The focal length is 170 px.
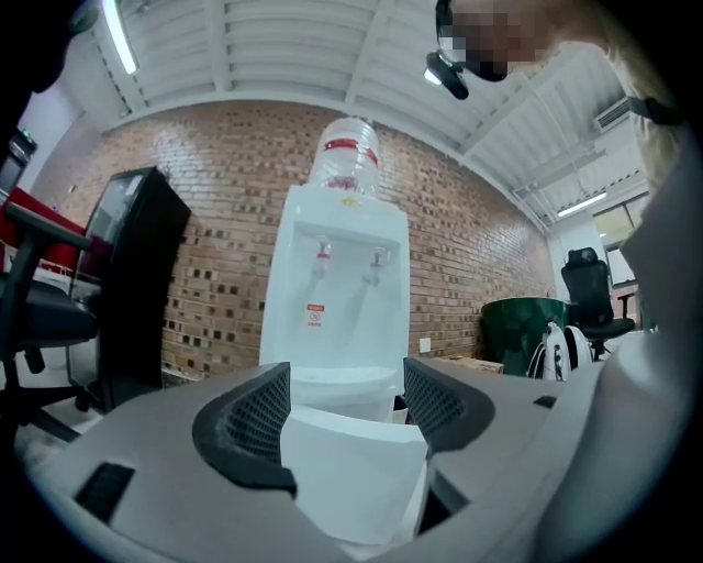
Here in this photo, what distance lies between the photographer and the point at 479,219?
149.5cm

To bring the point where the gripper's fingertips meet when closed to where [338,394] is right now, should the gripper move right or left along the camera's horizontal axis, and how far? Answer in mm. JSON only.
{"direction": "left", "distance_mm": 28}

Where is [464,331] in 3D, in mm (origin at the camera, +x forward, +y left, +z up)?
(1144, -912, -419)

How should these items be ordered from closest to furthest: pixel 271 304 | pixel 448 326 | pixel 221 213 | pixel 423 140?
pixel 271 304
pixel 221 213
pixel 448 326
pixel 423 140

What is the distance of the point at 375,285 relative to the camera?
0.362 meters

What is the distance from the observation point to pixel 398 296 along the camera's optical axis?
35.7 cm

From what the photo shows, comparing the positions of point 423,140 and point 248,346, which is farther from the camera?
point 423,140

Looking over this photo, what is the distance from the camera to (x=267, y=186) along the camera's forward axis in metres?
0.907

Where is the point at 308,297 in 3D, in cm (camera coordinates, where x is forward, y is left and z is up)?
(32.2, 8.4, -3.6)

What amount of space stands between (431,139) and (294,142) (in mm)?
1676

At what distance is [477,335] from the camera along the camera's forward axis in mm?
1185

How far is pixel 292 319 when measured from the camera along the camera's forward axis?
0.987 feet

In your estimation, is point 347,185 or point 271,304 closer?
point 271,304

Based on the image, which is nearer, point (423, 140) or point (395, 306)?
point (395, 306)

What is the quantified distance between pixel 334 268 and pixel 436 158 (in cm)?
201.7

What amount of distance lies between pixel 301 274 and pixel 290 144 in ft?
4.180

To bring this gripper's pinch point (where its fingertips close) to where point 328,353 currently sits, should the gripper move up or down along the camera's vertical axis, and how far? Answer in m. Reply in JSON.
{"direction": "down", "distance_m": 0.095}

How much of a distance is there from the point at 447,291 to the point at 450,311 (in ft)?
0.502

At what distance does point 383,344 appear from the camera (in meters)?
0.344

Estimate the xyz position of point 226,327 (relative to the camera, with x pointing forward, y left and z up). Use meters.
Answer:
(0.718, 0.632, -0.246)

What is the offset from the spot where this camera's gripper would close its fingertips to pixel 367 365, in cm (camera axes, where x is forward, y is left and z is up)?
(21.7, -2.8, -13.0)

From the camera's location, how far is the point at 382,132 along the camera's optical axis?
4.331 feet

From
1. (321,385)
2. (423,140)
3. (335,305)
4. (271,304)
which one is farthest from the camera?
(423,140)

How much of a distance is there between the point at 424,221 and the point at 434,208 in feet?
0.723

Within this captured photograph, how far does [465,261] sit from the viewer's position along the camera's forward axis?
1.279 metres

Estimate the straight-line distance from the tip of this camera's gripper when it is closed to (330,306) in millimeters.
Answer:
229

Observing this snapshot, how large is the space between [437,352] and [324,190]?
3.951 feet
